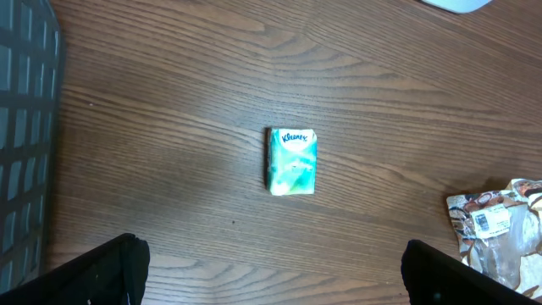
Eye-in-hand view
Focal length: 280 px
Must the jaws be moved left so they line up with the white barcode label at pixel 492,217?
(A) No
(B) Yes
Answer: A
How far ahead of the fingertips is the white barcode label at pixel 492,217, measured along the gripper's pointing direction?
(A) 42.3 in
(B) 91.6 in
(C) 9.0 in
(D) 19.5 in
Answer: C
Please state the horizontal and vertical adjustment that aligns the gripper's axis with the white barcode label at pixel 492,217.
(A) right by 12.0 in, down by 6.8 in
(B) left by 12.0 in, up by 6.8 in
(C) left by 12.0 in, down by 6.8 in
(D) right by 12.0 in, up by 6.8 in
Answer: A
